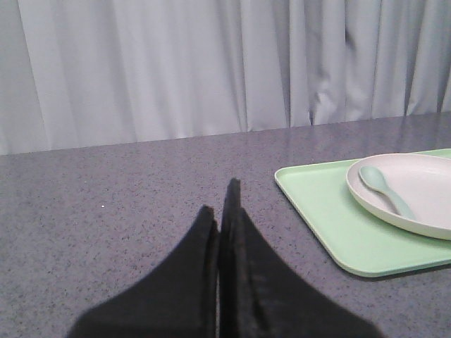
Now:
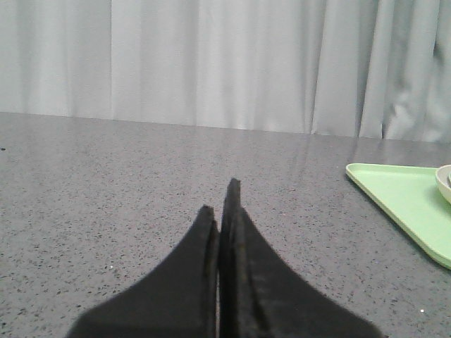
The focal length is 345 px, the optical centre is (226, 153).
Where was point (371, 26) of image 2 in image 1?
[286, 24]
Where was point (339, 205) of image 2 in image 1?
[268, 219]
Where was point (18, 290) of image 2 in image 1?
out of view
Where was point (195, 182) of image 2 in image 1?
[138, 219]
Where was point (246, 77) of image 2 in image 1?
[177, 87]
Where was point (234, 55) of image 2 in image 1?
[161, 69]
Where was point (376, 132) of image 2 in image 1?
[305, 120]
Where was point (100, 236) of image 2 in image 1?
[53, 305]
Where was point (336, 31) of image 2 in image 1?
[254, 34]
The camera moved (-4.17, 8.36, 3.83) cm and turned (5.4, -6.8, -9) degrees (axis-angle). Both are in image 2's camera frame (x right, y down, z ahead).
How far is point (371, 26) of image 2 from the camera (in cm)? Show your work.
Match in image 1: (286, 24)
Lens distortion: small
Without the rotation = (286, 24) rotated by (-5.4, 6.8, 9) degrees = (344, 70)
Parallax in y = 70 - 26 = 44 px
Pixels from centre = 70 - 153 = -83 px
Depth = (focal length * move down - pixels from centre * move ahead) / parallax = (345 * 8.36 - (-83) * 3.83) / 44 = (2884.2 - (-317.89)) / 44 = 3202.09 / 44 = 72.8 cm
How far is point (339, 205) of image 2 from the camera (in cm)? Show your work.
Match in image 1: (268, 219)
Lens distortion: small
Without the rotation = (268, 219) rotated by (-5.4, 6.8, 9) degrees = (298, 264)
Parallax in y = 264 - 205 = 59 px
Pixels from centre = 264 - 153 = 111 px
Depth = (focal length * move down - pixels from centre * move ahead) / parallax = (345 * 8.36 - 111 * 3.83) / 59 = (2884.2 - 425.13) / 59 = 2459.07 / 59 = 41.7 cm
